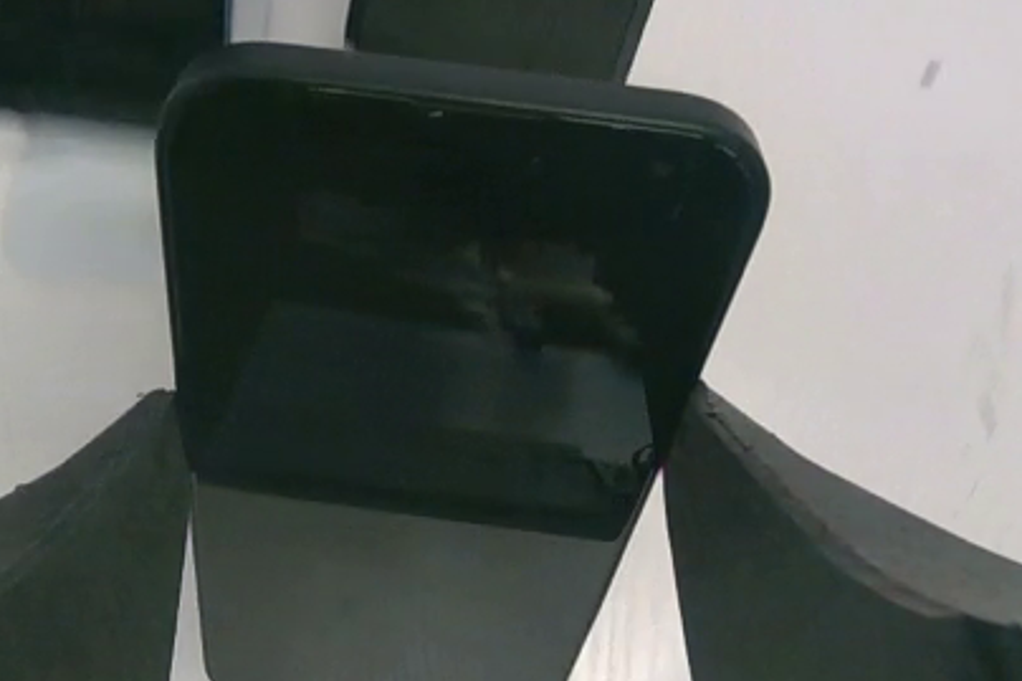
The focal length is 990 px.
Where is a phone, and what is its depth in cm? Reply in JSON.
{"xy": [454, 279], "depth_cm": 11.9}
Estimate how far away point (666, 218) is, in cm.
11.3
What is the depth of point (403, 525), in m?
0.15
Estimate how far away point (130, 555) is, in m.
0.11
